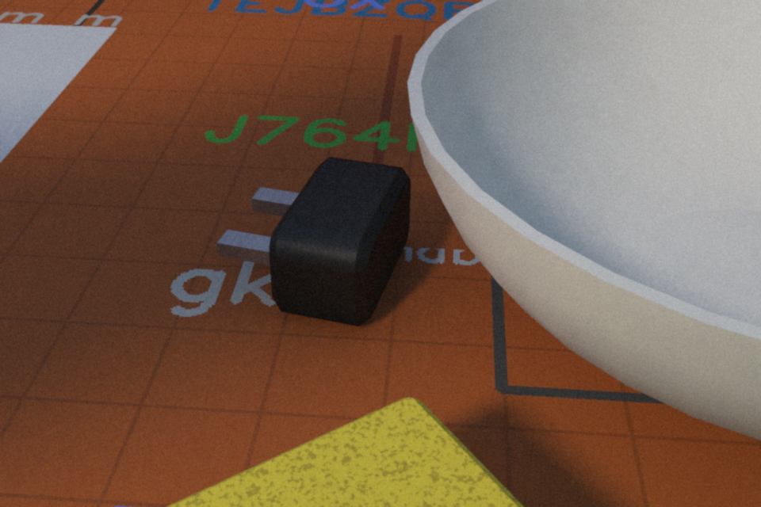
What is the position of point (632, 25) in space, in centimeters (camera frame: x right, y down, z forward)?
(7.7, -6.9, 27.5)

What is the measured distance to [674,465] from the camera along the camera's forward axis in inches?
7.31

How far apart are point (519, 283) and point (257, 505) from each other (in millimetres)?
62

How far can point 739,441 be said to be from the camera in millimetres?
191

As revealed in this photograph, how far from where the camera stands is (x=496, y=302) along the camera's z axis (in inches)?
9.05

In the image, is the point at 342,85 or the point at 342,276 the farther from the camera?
the point at 342,85

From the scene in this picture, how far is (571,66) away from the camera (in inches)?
10.56

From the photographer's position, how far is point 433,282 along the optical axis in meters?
0.24

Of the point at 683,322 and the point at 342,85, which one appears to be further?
the point at 342,85

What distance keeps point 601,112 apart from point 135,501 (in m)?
0.17

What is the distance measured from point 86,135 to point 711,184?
0.655 ft

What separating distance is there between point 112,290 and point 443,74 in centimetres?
10.1

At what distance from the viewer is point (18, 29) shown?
0.38 m

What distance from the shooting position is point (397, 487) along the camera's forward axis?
14.2 cm

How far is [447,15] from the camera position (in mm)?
397

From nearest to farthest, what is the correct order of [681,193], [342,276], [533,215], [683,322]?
[683,322], [342,276], [533,215], [681,193]

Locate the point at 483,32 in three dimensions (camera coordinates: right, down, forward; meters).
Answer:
(0.028, -0.060, 0.244)

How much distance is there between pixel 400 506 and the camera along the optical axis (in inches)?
5.46

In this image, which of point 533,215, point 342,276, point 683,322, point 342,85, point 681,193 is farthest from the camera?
point 342,85

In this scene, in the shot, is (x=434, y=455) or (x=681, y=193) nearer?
(x=434, y=455)

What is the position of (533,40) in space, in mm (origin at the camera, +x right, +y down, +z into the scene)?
(44, -61, 260)

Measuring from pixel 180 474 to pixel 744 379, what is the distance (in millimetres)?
109

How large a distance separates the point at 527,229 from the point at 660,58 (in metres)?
0.15
